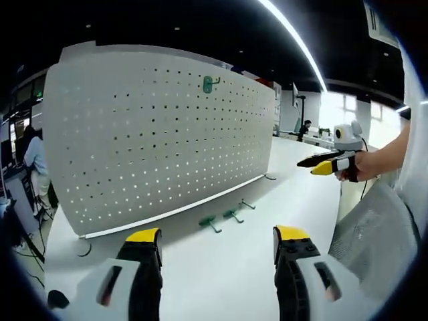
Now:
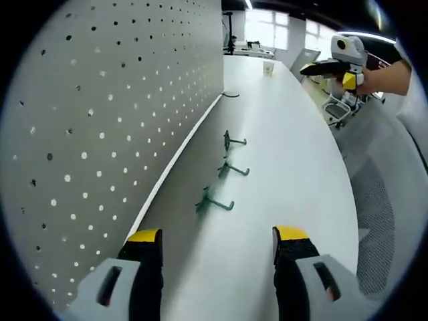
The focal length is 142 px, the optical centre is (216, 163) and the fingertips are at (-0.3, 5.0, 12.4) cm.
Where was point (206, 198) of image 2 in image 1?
[208, 222]
